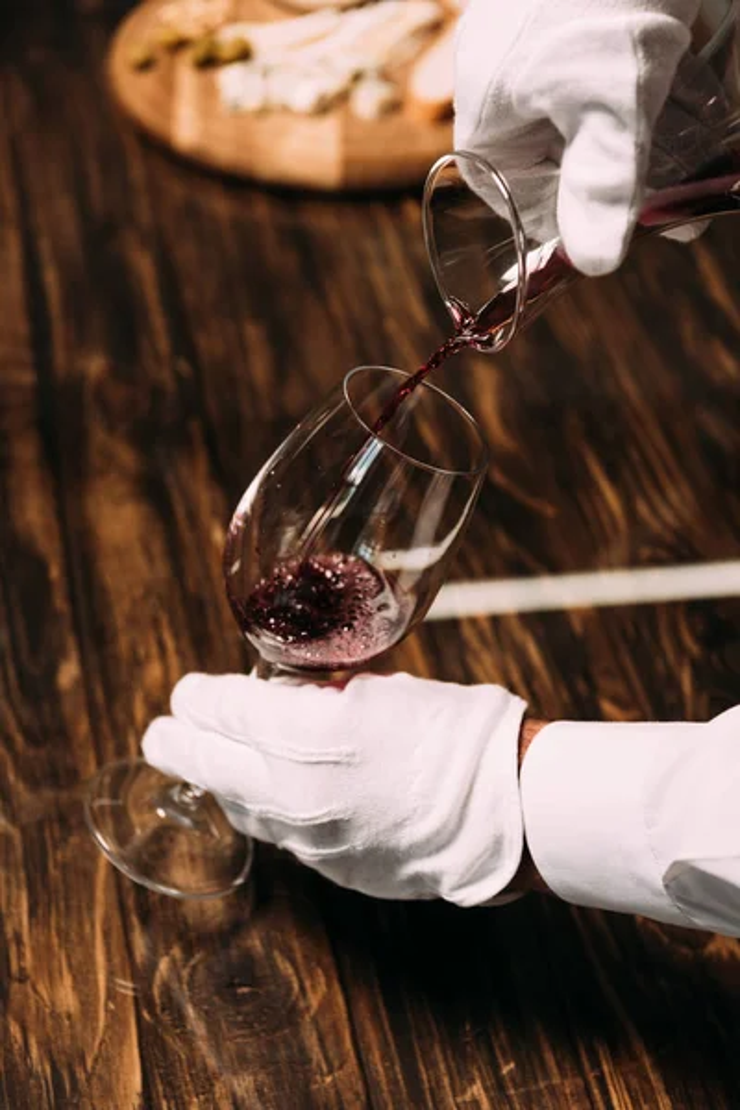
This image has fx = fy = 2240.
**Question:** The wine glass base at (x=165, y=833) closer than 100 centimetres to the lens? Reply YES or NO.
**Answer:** YES

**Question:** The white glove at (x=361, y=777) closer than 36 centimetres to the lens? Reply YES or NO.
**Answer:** NO

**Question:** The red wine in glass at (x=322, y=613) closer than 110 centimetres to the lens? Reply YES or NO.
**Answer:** YES

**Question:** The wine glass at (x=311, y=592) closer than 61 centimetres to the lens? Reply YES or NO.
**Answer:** NO

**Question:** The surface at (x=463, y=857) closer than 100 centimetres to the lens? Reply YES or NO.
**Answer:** YES

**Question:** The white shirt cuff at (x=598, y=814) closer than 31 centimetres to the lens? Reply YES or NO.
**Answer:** NO

